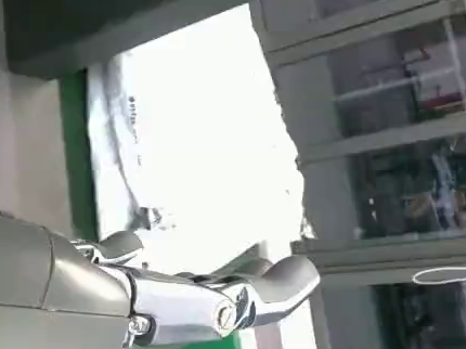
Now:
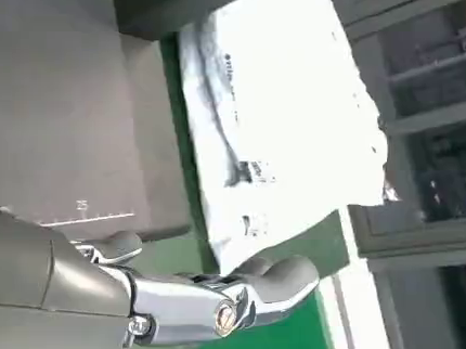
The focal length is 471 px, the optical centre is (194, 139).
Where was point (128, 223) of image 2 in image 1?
out of view
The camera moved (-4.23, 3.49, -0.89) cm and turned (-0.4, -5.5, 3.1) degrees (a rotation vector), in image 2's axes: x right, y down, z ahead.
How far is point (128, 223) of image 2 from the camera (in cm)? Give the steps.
Same point in image 1: out of view, so can't triangulate
Estimated depth ~ 30.1 cm
